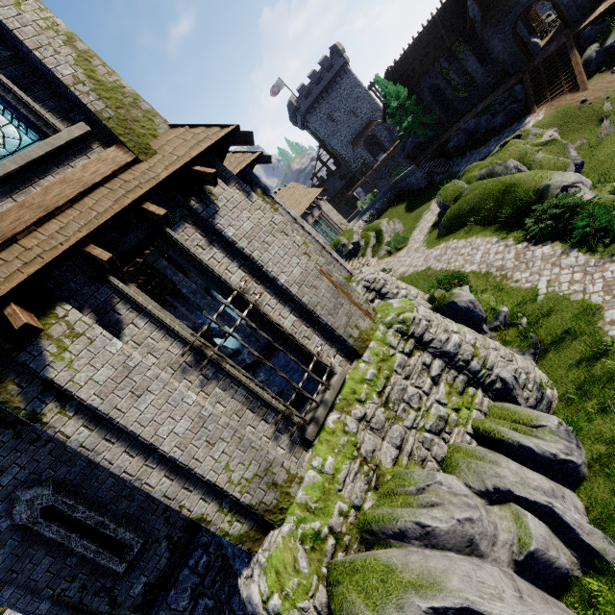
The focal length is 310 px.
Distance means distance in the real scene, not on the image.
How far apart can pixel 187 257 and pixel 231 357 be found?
3.29m

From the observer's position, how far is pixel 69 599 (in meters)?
6.25

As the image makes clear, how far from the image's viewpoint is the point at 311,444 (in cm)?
646

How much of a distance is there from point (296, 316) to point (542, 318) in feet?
29.4

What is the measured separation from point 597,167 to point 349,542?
74.2ft

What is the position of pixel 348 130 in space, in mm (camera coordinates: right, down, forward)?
(6890, -29909, 51875)

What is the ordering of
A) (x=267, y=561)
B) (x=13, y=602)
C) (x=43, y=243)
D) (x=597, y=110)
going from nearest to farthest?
(x=43, y=243), (x=267, y=561), (x=13, y=602), (x=597, y=110)

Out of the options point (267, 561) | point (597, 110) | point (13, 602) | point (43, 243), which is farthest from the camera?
point (597, 110)

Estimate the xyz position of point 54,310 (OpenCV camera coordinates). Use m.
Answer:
(-3.88, 0.05, 4.71)

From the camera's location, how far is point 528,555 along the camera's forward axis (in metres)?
5.56

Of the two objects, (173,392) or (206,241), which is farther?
(206,241)

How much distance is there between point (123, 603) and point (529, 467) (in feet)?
31.0

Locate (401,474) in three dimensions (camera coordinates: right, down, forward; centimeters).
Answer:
(196, 349, 643)

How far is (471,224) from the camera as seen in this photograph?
1736 centimetres

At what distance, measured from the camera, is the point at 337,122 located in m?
51.5

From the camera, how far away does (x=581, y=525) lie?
599 centimetres

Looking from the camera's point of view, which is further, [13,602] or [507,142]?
[507,142]

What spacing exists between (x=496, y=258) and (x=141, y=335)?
1456 centimetres

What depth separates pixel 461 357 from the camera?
794cm

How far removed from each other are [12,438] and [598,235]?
18067mm

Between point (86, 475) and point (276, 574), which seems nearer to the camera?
point (276, 574)

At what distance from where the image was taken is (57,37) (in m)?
6.13

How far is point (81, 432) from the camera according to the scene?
4.66 m
